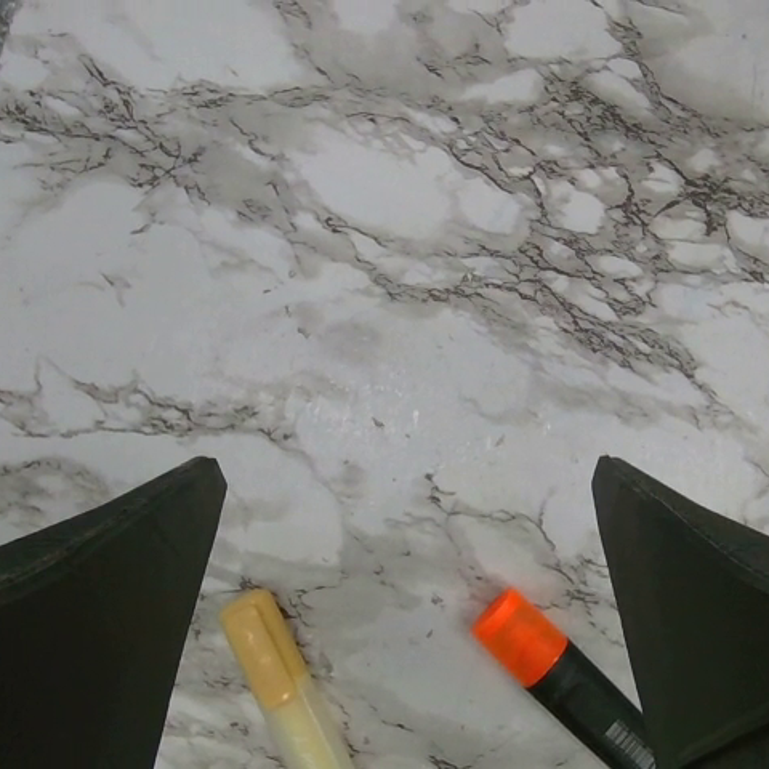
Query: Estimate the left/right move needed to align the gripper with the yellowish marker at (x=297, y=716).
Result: 50 mm left.
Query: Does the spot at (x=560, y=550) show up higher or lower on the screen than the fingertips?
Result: Lower.
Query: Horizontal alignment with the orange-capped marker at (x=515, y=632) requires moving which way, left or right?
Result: Right.
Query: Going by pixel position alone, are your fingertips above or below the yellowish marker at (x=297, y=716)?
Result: Above.
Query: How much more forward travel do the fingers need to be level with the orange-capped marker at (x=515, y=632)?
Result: Approximately 9 mm.
